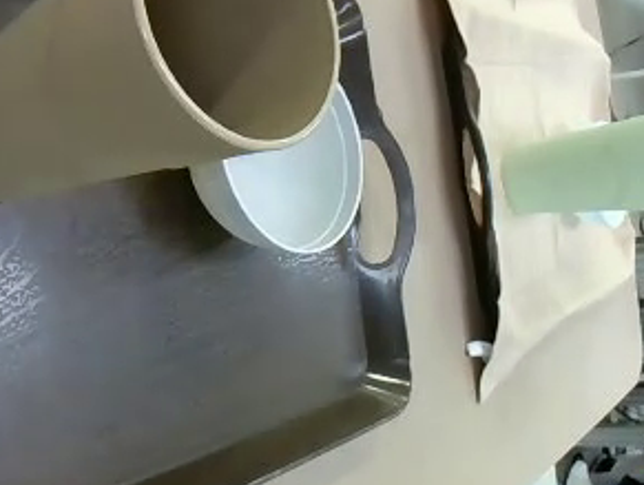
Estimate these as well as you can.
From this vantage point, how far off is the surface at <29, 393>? 33.9 cm
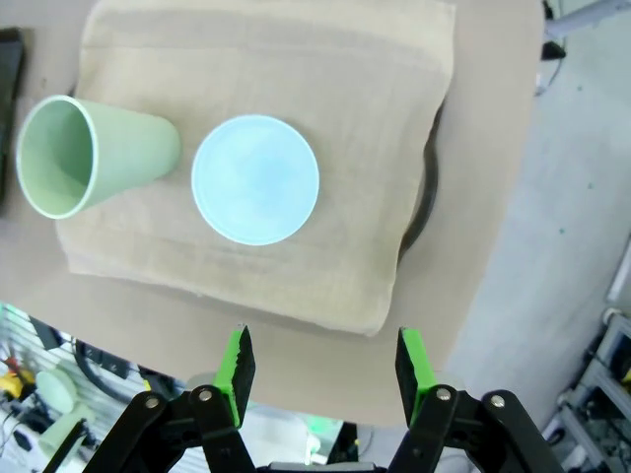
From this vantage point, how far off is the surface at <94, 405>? 66.5 cm
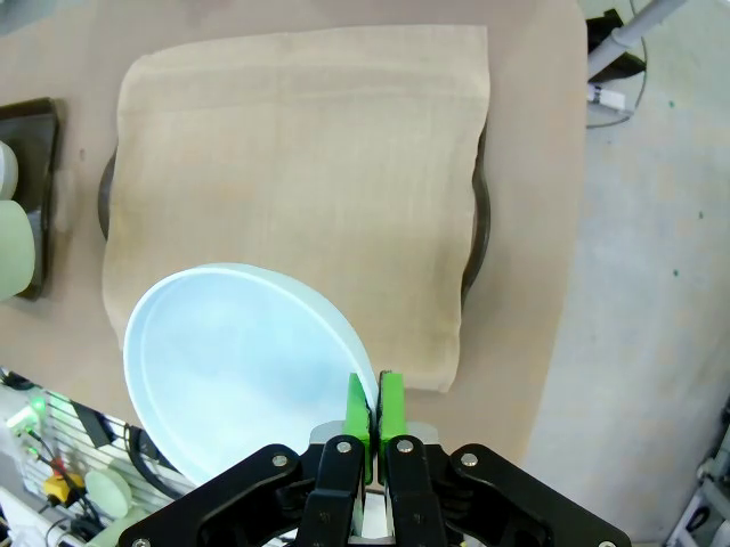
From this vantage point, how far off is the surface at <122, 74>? 41.1 cm
